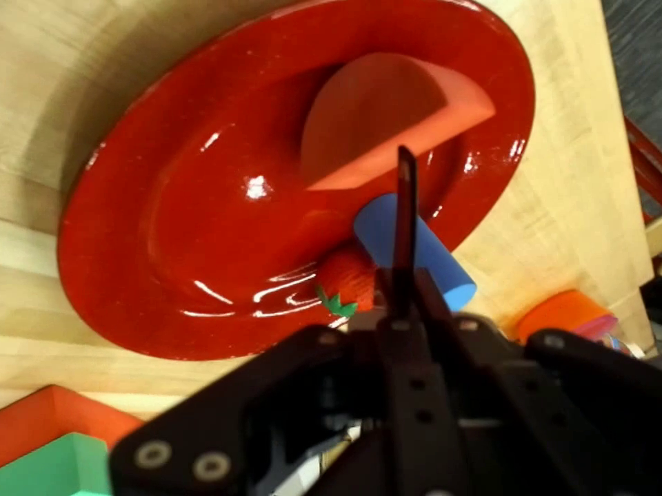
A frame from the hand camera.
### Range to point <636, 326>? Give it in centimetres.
102.0

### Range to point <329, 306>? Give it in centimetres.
33.9

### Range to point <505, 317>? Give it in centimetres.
62.7

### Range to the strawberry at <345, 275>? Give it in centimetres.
33.1

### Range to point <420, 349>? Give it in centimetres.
11.6

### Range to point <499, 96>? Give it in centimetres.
27.6

